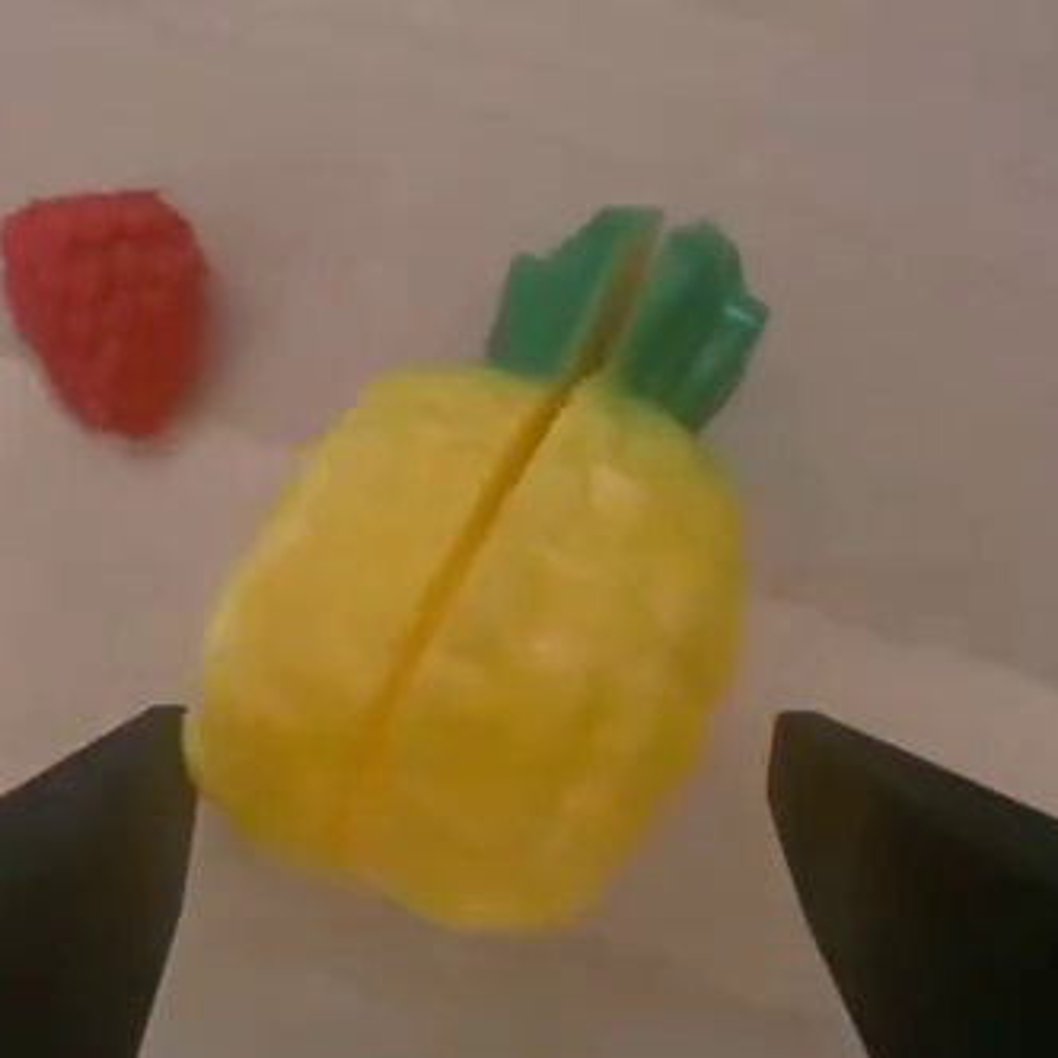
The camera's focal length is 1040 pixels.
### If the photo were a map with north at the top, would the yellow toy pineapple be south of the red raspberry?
Yes

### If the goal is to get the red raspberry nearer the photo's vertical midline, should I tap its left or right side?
Left

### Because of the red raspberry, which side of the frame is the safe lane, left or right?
Right

